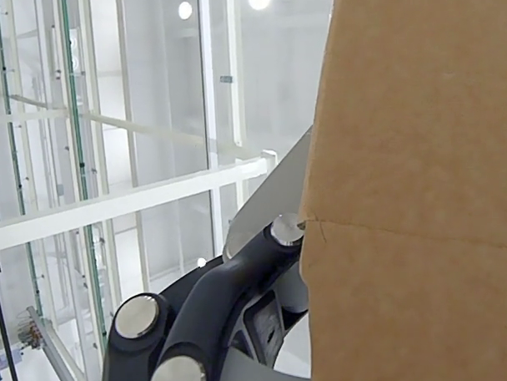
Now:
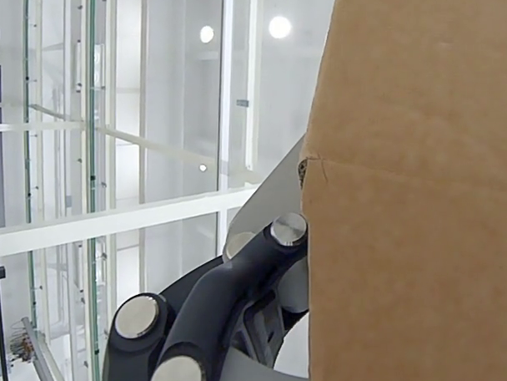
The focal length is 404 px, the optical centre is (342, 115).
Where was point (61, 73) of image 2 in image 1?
[38, 60]
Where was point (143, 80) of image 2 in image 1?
[122, 63]
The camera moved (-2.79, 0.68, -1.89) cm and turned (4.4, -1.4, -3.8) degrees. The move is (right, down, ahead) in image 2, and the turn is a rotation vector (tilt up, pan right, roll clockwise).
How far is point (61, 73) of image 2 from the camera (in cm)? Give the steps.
In image 1: (38, 60)
Lens distortion: small
Corrected for the turn = (38, 60) rotated by (-4.4, 1.4, 3.8) degrees = (59, 73)
Shift in x = 59 − 61 = -2 px, too small to triangulate
Depth ≈ 460.2 cm
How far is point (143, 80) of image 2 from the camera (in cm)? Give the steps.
In image 1: (122, 63)
Lens distortion: small
Corrected for the turn = (122, 63) rotated by (-4.4, 1.4, 3.8) degrees = (139, 81)
Shift in x = 139 − 143 = -4 px, too small to triangulate
Depth ≈ 455.5 cm
